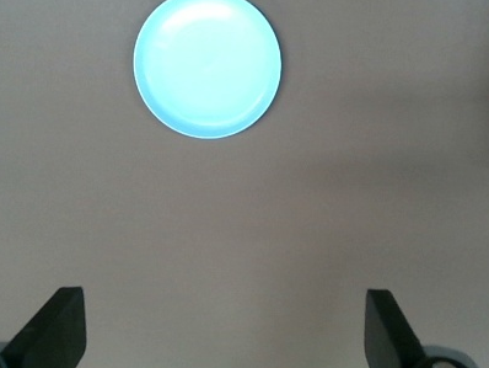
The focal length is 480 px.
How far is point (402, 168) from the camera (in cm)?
63.0
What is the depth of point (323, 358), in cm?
69.7
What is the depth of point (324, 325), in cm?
68.6
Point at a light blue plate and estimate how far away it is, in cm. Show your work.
Position in the image: (208, 51)
Edge pixels: (134, 64), (280, 64)
Apparent size = 280 - 134 = 146 px
Real size ≈ 18.4 cm
Depth = focal length · real size / apparent size = 480 · 18.4 / 146 = 60.5 cm
